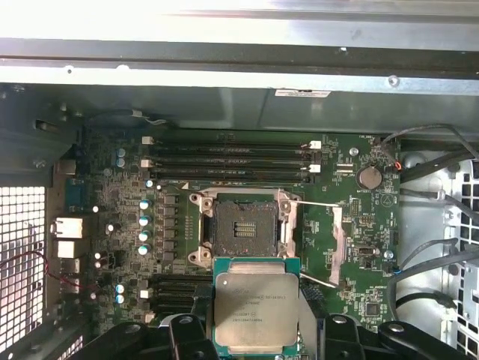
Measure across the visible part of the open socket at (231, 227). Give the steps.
Real size: about 8.6 cm
Endpoints: (198, 227), (293, 229)
Apparent size = sqrt((293 - 198)^2 + (229 - 227)^2) = 95 px
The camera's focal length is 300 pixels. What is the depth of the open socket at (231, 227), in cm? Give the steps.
Depth = focal length * real size / apparent size = 300 * 8.6 / 95 = 27.2 cm
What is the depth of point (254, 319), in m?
0.148
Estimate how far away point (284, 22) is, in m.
0.291
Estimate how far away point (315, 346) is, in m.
0.110
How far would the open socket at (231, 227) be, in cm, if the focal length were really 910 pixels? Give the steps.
Depth = focal length * real size / apparent size = 910 * 8.6 / 95 = 82.4 cm
